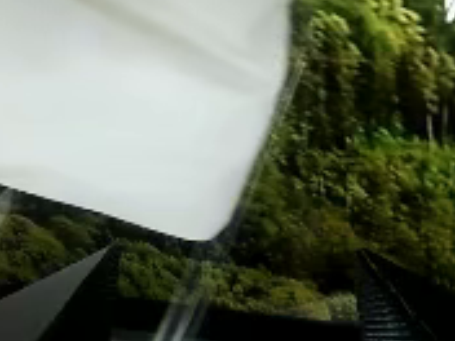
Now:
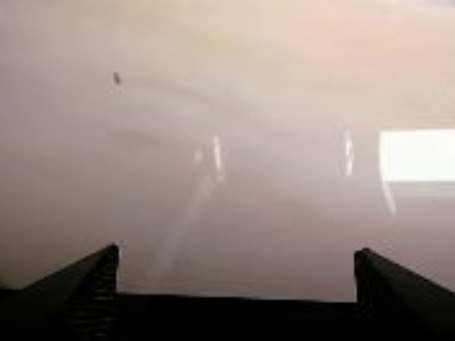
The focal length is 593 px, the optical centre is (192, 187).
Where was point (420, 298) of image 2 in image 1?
on the gripper
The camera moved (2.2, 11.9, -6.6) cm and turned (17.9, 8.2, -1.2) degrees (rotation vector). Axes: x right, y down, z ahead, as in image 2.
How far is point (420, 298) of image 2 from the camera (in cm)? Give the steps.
In image 1: it moves with the camera, so can't triangulate
Estimated depth ≈ 13.6 cm
